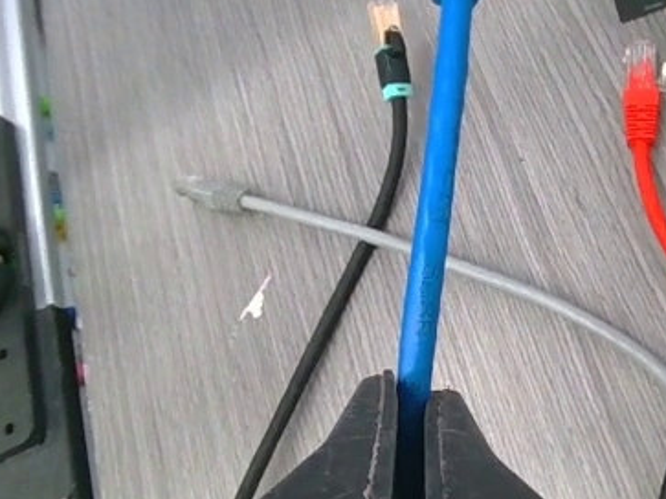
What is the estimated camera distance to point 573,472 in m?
0.268

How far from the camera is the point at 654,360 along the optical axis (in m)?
0.263

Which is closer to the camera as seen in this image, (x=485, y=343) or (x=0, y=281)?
(x=485, y=343)

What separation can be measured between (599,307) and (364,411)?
0.186 meters

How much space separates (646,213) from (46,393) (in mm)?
290

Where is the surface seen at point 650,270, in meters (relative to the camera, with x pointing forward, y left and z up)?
(0.279, -0.116, -0.008)

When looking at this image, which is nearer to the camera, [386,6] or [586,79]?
[586,79]

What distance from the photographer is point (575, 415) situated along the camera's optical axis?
27.5cm

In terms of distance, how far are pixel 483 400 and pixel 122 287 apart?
0.199 meters

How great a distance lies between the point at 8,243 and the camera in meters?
0.437

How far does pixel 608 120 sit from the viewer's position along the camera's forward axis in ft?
1.008

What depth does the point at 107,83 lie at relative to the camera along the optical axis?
0.464 meters

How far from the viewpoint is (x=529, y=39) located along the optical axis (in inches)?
13.29

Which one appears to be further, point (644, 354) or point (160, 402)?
point (160, 402)

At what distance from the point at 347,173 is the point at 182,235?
0.299 feet

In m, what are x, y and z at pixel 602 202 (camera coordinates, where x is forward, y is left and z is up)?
(0.297, -0.104, 0.018)

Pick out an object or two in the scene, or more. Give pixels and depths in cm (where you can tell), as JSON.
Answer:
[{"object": "blue cable", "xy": [433, 199]}, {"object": "red plug", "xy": [641, 72], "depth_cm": 29.7}]

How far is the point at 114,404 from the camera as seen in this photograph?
38.3 cm
